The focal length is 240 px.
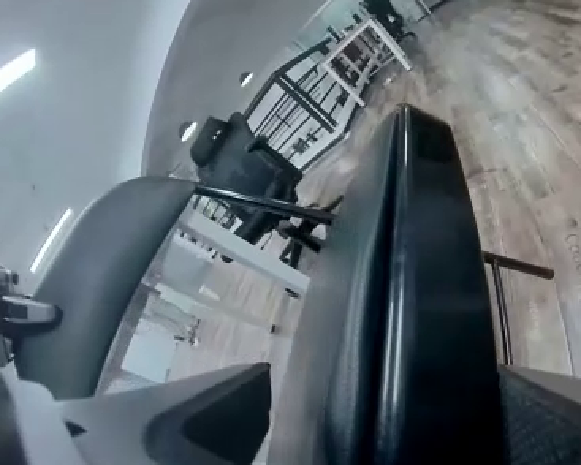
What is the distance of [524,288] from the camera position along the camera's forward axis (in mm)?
397

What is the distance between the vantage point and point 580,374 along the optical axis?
19.4 centimetres

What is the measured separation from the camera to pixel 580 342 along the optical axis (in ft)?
0.73

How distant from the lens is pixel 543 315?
1.065 feet

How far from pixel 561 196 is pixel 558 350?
449 millimetres

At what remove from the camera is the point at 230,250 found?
0.70 metres

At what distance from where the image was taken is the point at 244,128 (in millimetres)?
1615

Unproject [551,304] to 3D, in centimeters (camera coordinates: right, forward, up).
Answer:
(58.3, 31.8, -16.2)

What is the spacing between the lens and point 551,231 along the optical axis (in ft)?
1.27

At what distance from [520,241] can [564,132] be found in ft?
1.62

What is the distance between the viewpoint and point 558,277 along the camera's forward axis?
32.9cm

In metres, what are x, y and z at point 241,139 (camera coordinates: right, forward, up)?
(-0.346, 1.639, 0.617)
